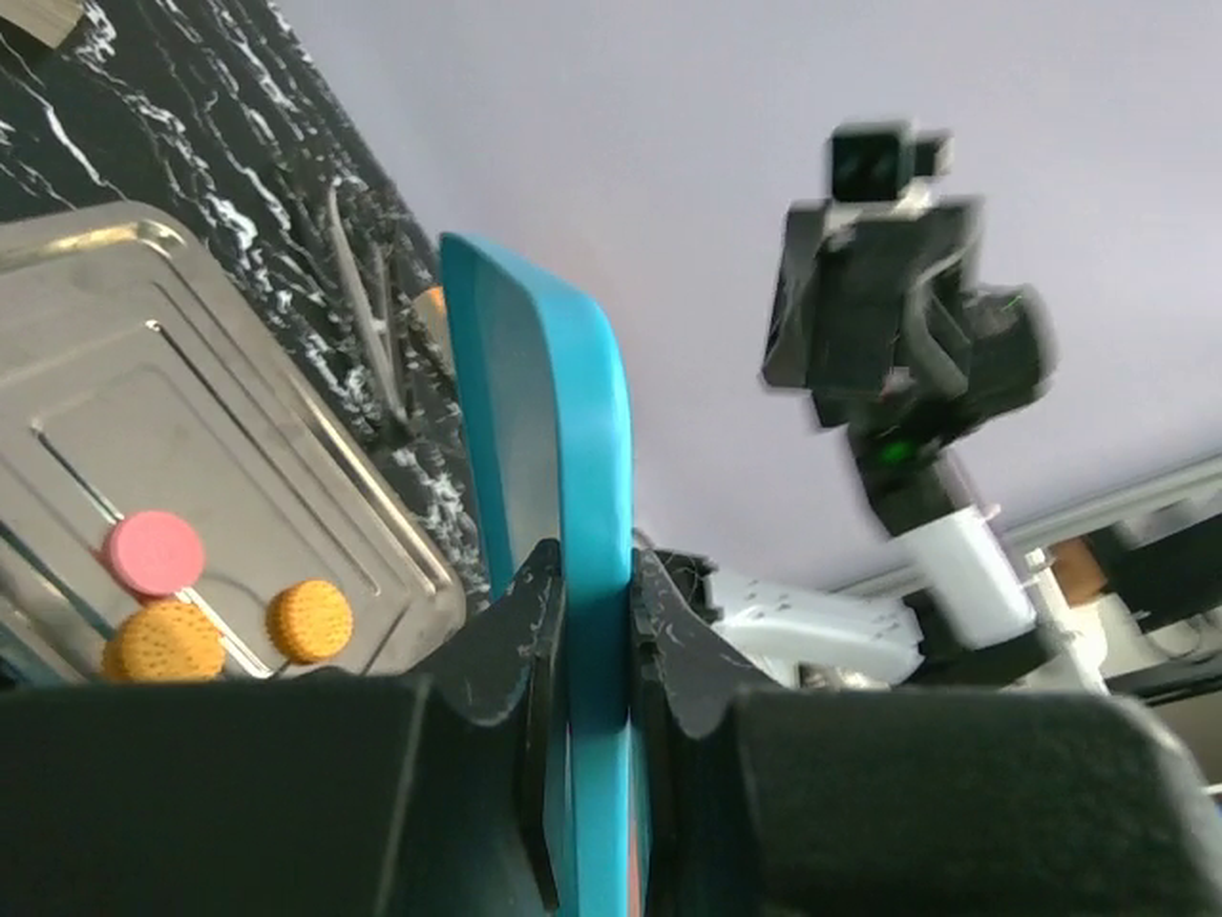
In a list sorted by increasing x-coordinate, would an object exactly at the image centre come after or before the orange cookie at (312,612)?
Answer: After.
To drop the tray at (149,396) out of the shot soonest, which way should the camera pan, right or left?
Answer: Right.
